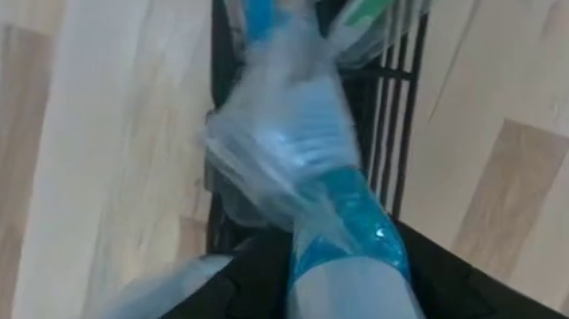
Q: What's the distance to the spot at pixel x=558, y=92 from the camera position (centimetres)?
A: About 25.5 cm from the camera.
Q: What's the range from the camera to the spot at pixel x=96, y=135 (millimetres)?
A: About 261 mm.
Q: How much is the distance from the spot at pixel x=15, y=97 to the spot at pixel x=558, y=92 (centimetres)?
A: The distance is about 32.0 cm.
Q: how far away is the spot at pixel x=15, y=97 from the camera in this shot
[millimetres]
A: About 255 mm.
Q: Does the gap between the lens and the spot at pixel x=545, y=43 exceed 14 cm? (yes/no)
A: Yes.
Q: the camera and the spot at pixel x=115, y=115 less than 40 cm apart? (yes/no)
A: Yes.
